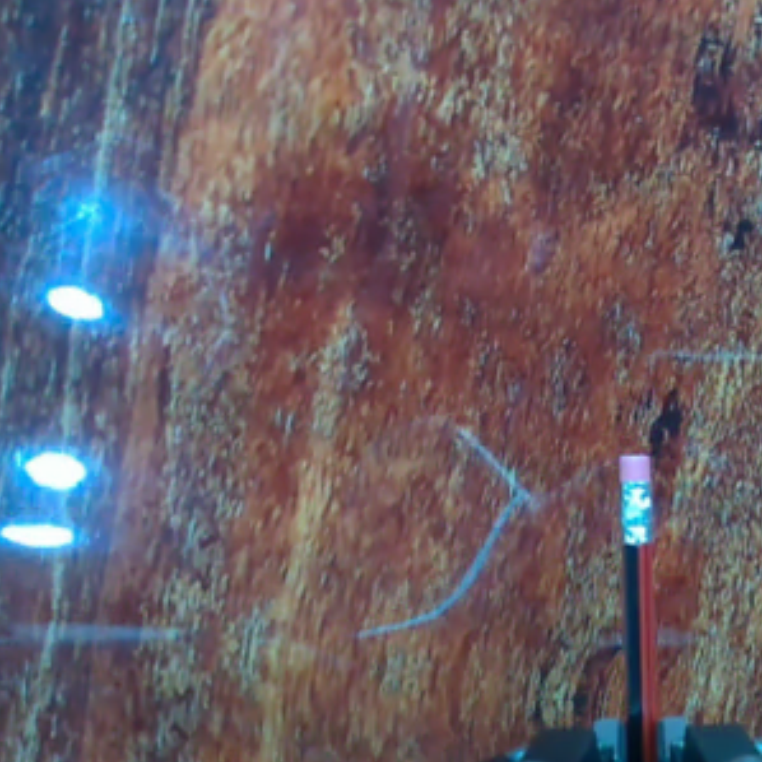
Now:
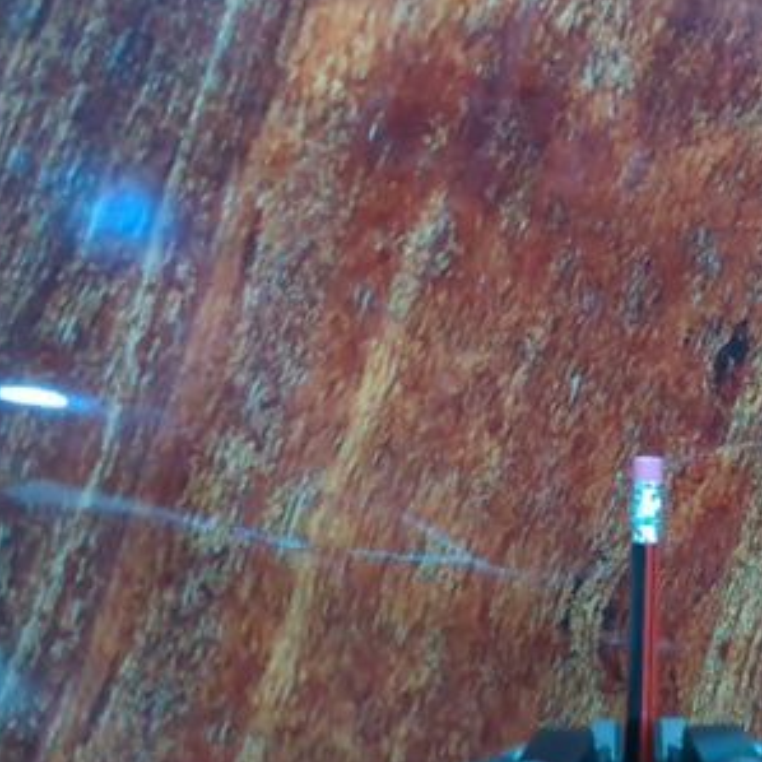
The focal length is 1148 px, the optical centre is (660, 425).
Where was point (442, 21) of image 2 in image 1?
[320, 128]
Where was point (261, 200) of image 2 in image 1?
[166, 337]
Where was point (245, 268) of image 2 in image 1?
[163, 408]
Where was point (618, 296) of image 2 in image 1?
[542, 383]
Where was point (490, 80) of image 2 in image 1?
[379, 182]
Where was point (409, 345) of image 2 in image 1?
[339, 462]
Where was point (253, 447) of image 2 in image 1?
[199, 586]
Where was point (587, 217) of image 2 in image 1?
[499, 308]
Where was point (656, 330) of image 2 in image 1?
[585, 412]
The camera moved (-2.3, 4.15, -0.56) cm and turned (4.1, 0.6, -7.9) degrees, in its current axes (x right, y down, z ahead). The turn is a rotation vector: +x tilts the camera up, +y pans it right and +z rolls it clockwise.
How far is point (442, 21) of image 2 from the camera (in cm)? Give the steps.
In image 1: (320, 128)
Lens distortion: small
Corrected for the turn = (320, 128) rotated by (-4.1, -0.6, 7.9) degrees = (351, 169)
Parallax in y = 169 - 21 = 148 px
Pixels from centre = 169 - 425 = -256 px
Depth = (focal length * move down - pixels from centre * move ahead) / parallax = (1148 * 4.15 - (-256) * (-0.56)) / 148 = (4764.2 - 143.36) / 148 = 4620.84 / 148 = 31.2 cm
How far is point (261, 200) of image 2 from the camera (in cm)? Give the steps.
In image 1: (166, 337)
Lens distortion: small
Corrected for the turn = (166, 337) rotated by (-4.1, -0.6, 7.9) degrees = (165, 351)
Parallax in y = 351 - 200 = 151 px
Pixels from centre = 351 - 425 = -74 px
Depth = (focal length * move down - pixels from centre * move ahead) / parallax = (1148 * 4.15 - (-74) * (-0.56)) / 151 = (4764.2 - 41.44) / 151 = 4722.76 / 151 = 31.3 cm
